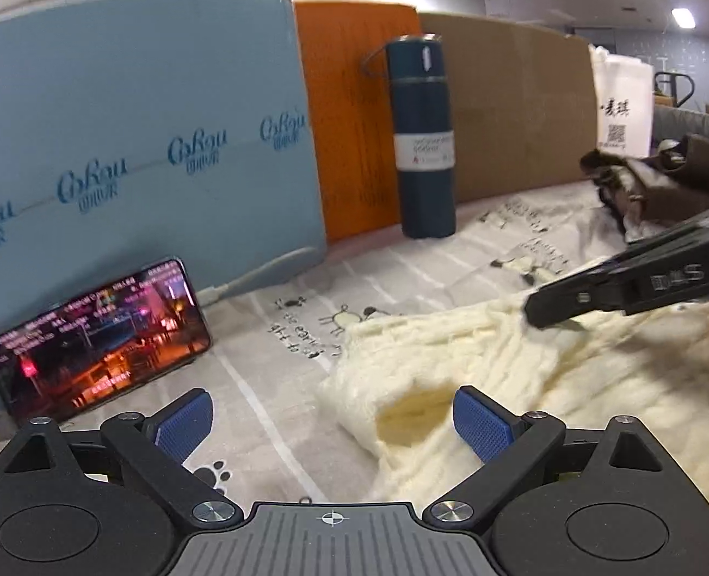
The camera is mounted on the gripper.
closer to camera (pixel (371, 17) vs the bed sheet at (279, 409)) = the bed sheet at (279, 409)
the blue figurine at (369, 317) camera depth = not in frame
